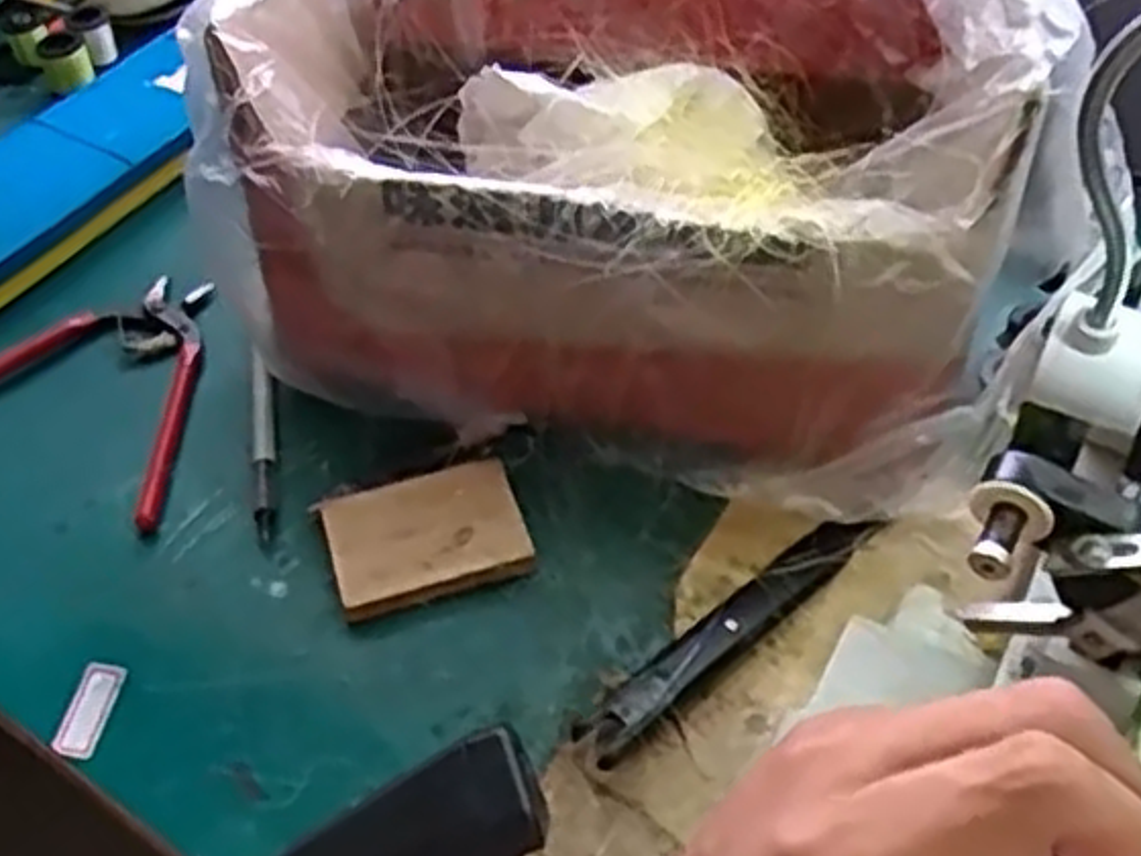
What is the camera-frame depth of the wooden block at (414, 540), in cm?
46.3
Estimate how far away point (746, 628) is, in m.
0.416
